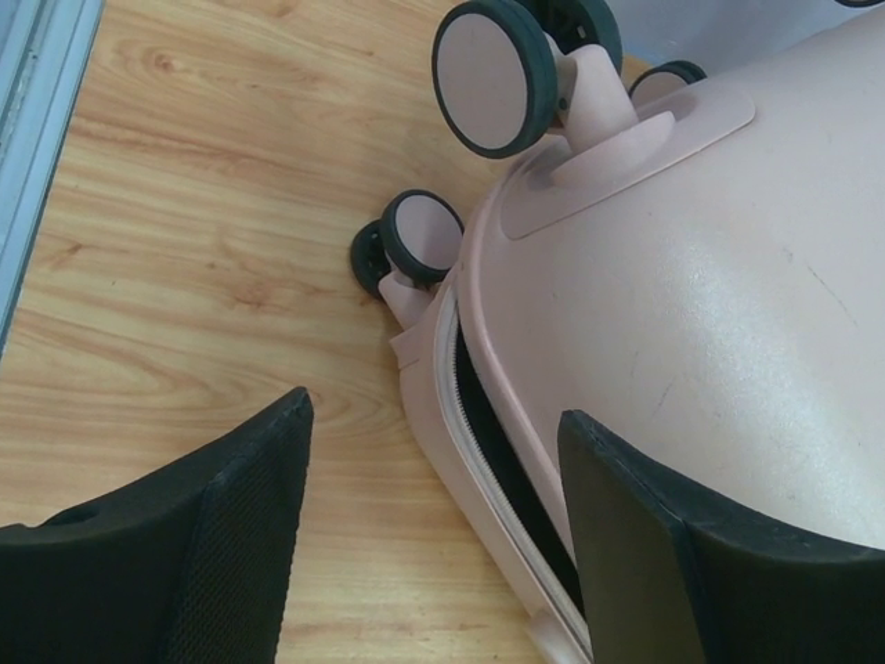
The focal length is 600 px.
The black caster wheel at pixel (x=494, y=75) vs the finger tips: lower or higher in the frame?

higher

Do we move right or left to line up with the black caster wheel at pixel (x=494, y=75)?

right

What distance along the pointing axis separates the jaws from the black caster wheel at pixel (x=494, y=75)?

11.8 cm

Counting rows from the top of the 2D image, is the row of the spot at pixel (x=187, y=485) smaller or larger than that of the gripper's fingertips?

larger

